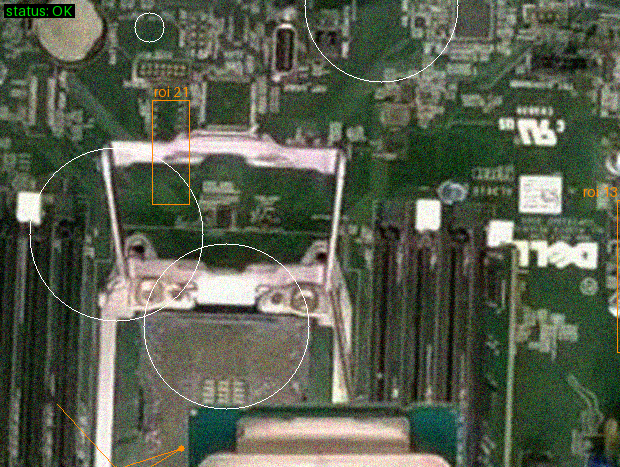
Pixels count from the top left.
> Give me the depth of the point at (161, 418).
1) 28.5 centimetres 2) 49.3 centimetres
1
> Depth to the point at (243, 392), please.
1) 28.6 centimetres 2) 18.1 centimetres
1
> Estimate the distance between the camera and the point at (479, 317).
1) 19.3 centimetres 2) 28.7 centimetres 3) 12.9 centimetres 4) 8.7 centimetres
2
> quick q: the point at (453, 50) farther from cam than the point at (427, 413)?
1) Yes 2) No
1
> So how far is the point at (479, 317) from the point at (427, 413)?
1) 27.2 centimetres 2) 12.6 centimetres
2
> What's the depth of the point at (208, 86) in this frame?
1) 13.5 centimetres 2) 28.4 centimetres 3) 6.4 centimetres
2
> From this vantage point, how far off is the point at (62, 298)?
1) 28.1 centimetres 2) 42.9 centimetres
1
